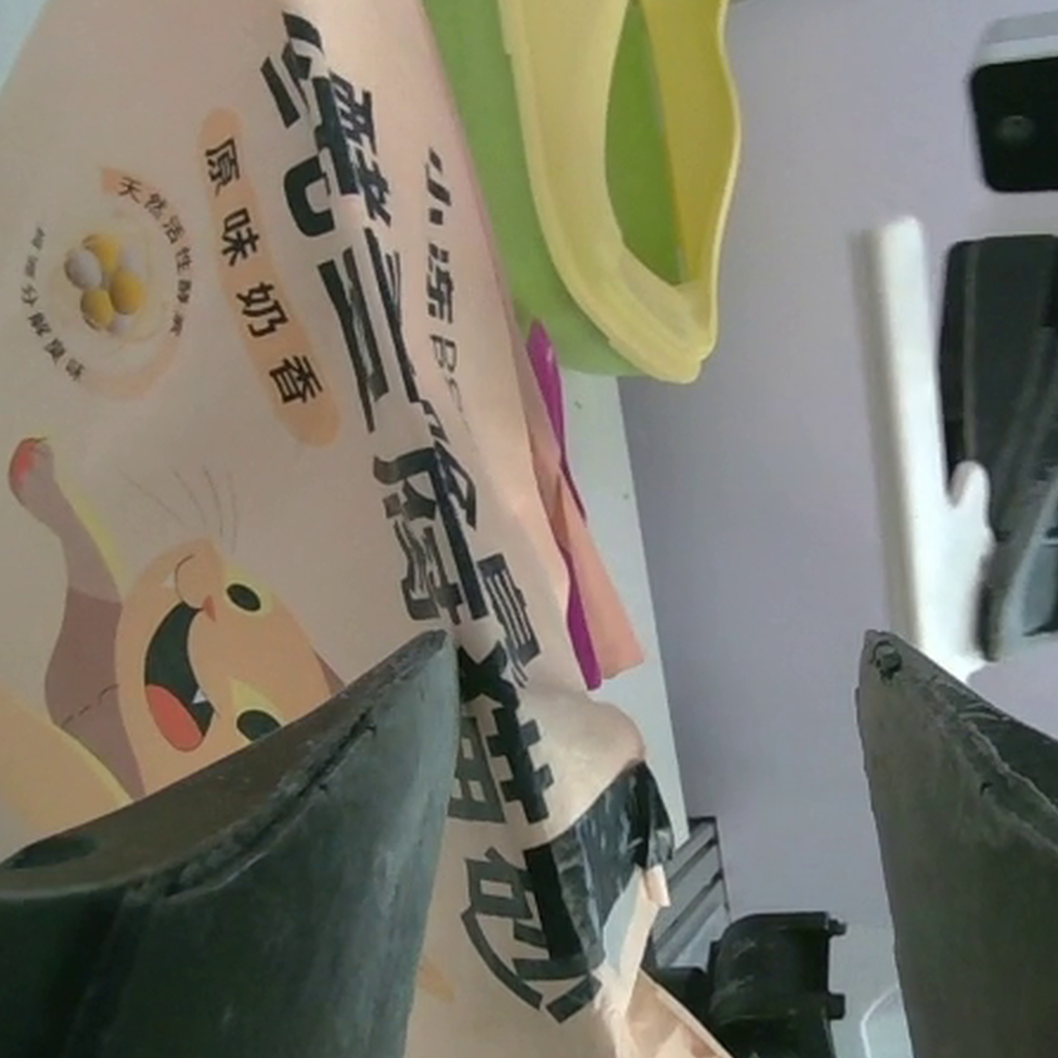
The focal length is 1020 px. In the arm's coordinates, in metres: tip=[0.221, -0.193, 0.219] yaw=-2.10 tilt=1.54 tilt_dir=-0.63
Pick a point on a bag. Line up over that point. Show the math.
Bag: pixel (171, 408)
Spot straight below the gripper: (548, 671)
Offset right in the picture: about -0.033 m
Offset up in the picture: about 0.042 m
Picture right, in the arm's axes = (cos(yaw), sin(yaw)) = (cos(-2.10), sin(-2.10)) = (-0.505, -0.863)
Picture up, in the arm's axes = (-sin(yaw), cos(yaw)) = (0.863, -0.505)
Move = offset right * picture right + offset up * picture up = -0.033 * (-0.505, -0.863) + 0.042 * (0.863, -0.505) = (0.053, 0.007) m
New position = tip + move = (0.221, -0.193) + (0.053, 0.007) = (0.274, -0.186) m
Length of the move = sqrt(0.053^2 + 0.007^2) = 0.053 m
Lined up before the move (within 0.02 m)? 0.053 >= 0.02, so no
